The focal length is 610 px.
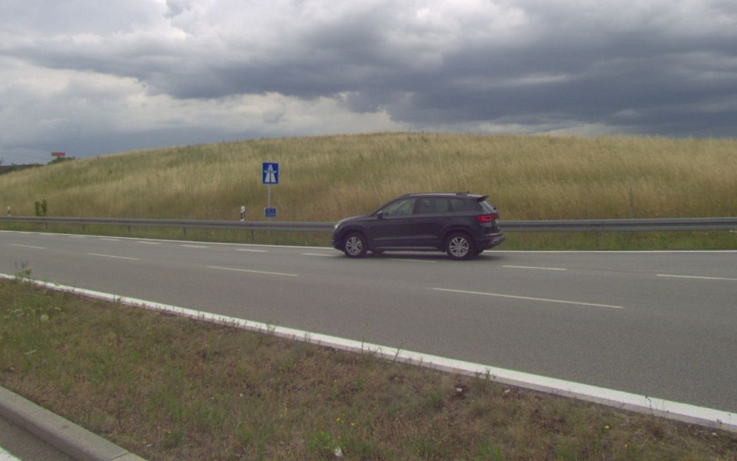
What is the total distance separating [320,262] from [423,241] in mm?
2501

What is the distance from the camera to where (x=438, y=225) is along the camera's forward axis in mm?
14342

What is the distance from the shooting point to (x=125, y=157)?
6257cm

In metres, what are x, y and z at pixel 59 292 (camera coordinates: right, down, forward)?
(-4.48, 0.88, 8.56)

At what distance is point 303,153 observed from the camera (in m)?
45.9

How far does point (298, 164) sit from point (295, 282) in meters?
30.3

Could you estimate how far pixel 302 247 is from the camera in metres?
20.0

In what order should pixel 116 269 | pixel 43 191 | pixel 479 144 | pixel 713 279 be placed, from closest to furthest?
pixel 713 279 < pixel 116 269 < pixel 479 144 < pixel 43 191

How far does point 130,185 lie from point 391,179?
69.9ft

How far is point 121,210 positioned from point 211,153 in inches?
743

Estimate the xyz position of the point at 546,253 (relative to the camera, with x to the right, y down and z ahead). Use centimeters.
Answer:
(447, 56, 1580)

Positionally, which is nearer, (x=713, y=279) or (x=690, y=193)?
(x=713, y=279)

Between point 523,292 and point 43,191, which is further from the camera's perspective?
point 43,191

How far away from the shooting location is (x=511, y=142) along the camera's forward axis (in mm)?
41397

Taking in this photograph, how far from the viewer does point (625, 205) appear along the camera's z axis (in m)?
21.5

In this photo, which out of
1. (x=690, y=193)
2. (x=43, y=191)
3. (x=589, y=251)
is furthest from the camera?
(x=43, y=191)

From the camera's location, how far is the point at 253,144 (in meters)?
56.5

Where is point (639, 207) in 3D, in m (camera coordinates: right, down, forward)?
(9.05, -0.78, 21.03)

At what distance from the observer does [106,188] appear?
42632 millimetres

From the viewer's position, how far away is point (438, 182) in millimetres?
28526

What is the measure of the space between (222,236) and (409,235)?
560 inches

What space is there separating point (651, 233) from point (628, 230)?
11.2 feet

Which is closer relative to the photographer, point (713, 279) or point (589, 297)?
point (589, 297)
